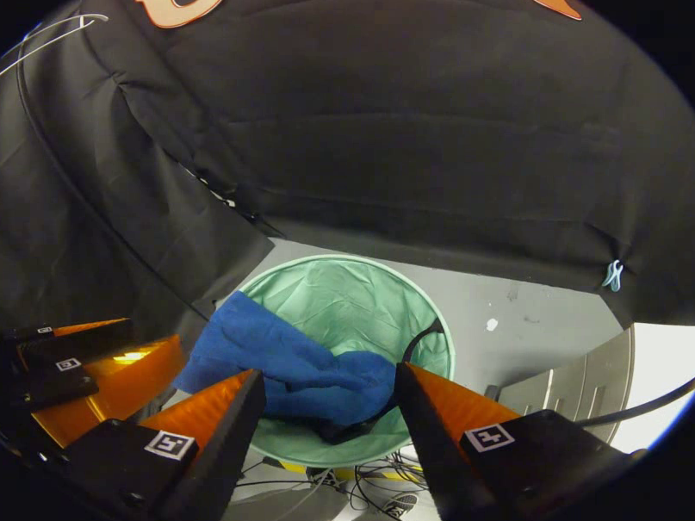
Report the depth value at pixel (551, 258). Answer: around 806 mm
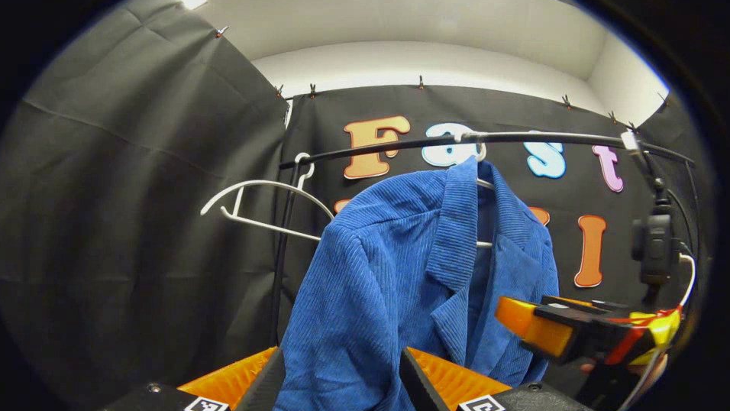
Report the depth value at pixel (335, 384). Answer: around 176 mm
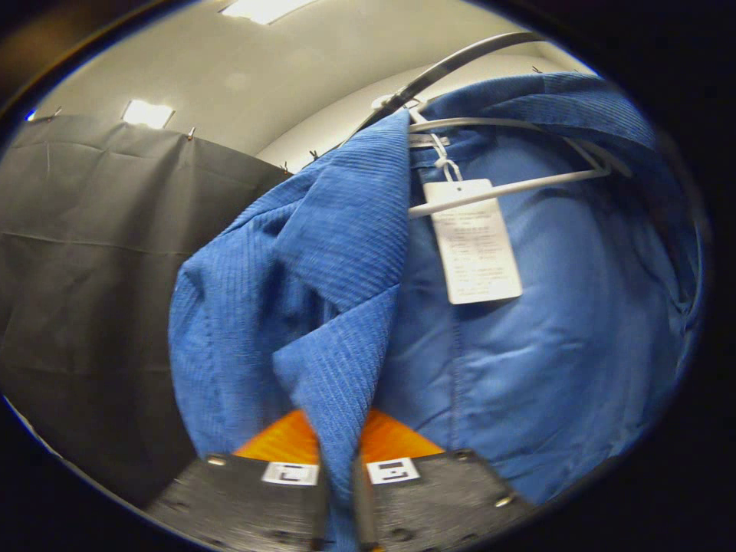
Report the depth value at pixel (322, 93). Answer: around 1750 mm
